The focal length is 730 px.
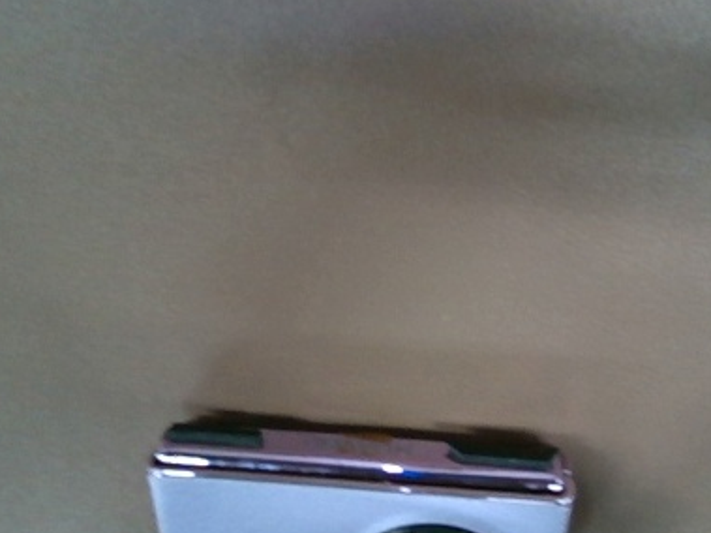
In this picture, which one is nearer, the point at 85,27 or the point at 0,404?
the point at 85,27

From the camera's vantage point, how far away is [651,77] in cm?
10.0

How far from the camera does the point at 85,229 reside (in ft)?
0.400

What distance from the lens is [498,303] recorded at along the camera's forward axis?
118 mm

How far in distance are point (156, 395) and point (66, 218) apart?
3.6 centimetres

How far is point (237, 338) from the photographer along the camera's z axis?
12.7cm

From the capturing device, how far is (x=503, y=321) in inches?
4.68

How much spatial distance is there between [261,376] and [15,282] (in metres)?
0.044

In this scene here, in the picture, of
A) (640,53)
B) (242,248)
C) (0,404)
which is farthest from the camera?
(0,404)

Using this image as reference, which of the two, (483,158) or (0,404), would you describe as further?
(0,404)

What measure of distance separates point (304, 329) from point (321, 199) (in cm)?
2.4

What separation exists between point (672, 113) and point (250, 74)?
0.197 feet

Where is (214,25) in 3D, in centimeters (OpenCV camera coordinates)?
(-1.9, -3.3, 10.5)

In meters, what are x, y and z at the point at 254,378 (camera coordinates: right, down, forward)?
(-0.018, 0.020, 0.131)

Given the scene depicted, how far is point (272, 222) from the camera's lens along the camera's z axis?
0.384 feet

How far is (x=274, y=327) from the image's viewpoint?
0.125 m

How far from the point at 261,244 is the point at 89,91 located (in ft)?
0.110

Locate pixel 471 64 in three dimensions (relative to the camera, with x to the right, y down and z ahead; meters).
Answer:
(0.016, -0.028, 0.103)

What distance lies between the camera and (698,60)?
0.098 metres

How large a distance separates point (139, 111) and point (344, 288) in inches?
1.60

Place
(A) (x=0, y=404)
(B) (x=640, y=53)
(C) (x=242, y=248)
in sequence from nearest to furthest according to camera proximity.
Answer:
(B) (x=640, y=53) < (C) (x=242, y=248) < (A) (x=0, y=404)

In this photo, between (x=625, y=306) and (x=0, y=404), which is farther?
(x=0, y=404)

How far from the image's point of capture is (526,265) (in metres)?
0.114
